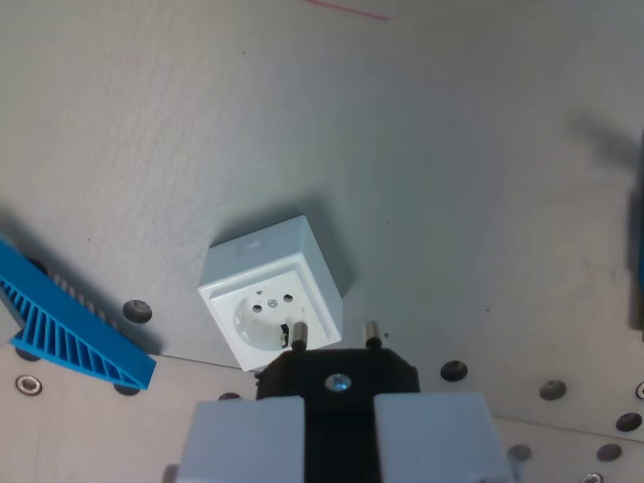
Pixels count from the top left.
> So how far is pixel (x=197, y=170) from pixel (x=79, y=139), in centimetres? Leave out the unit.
6.3
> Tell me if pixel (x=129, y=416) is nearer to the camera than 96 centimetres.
yes
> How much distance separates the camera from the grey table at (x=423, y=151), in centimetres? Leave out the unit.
33.5
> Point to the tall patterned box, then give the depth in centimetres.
can't see any tall patterned box
